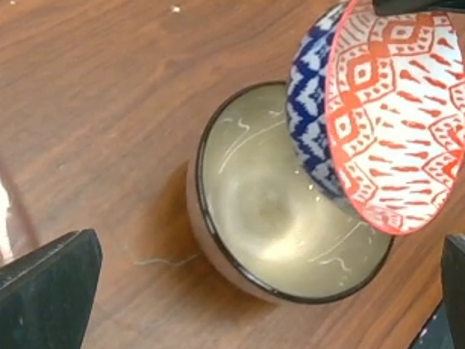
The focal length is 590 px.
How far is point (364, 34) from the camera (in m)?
0.303
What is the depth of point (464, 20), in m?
0.575
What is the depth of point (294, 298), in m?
0.311
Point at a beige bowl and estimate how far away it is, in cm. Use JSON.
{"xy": [261, 201], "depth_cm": 39.0}
